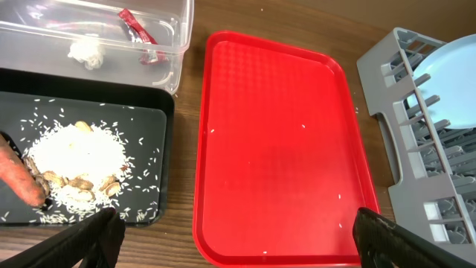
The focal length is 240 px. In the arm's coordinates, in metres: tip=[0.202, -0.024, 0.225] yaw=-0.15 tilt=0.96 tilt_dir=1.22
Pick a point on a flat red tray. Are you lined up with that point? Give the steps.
Flat red tray: at (282, 141)
Going straight down, the gripper lands at: (185, 246)
Error right in the picture ≈ 0.144 m
Error up in the picture ≈ 0.163 m
Picture right, in the arm's axes = (cos(yaw), sin(yaw)) = (cos(-0.15), sin(-0.15)) = (0.989, -0.149)
Picture up, in the arm's axes = (-sin(yaw), cos(yaw)) = (0.149, 0.989)
Move = error right × picture right + error up × picture up = 0.144 × (0.989, -0.149) + 0.163 × (0.149, 0.989) = (0.167, 0.140) m
New position = tip + move = (0.202, -0.024) + (0.167, 0.140) = (0.369, 0.116) m
Length of the move = √(0.167² + 0.140²) = 0.218 m
Lined up (within 0.02 m)? 0.218 ≥ 0.02, so no
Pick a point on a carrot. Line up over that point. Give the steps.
Carrot: at (18, 175)
Going straight down, the gripper lands at: (185, 246)
Error right in the picture ≈ -0.192 m
Error up in the picture ≈ 0.067 m
Picture right, in the arm's axes = (cos(yaw), sin(yaw)) = (cos(-0.15), sin(-0.15)) = (0.989, -0.149)
Picture up, in the arm's axes = (-sin(yaw), cos(yaw)) = (0.149, 0.989)
Move = error right × picture right + error up × picture up = -0.192 × (0.989, -0.149) + 0.067 × (0.149, 0.989) = (-0.180, 0.095) m
New position = tip + move = (0.202, -0.024) + (-0.180, 0.095) = (0.022, 0.071) m
Length of the move = √((-0.180)² + 0.095²) = 0.204 m
Already lined up (within 0.02 m)? 0.204 ≥ 0.02, so no
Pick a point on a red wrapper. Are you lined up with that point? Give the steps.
Red wrapper: at (137, 30)
Going straight down, the gripper lands at: (185, 246)
Error right in the picture ≈ -0.114 m
Error up in the picture ≈ 0.318 m
Picture right, in the arm's axes = (cos(yaw), sin(yaw)) = (cos(-0.15), sin(-0.15)) = (0.989, -0.149)
Picture up, in the arm's axes = (-sin(yaw), cos(yaw)) = (0.149, 0.989)
Move = error right × picture right + error up × picture up = -0.114 × (0.989, -0.149) + 0.318 × (0.149, 0.989) = (-0.065, 0.331) m
New position = tip + move = (0.202, -0.024) + (-0.065, 0.331) = (0.137, 0.307) m
Length of the move = √((-0.065)² + 0.331²) = 0.337 m
Lined up (within 0.02 m)? 0.337 ≥ 0.02, so no
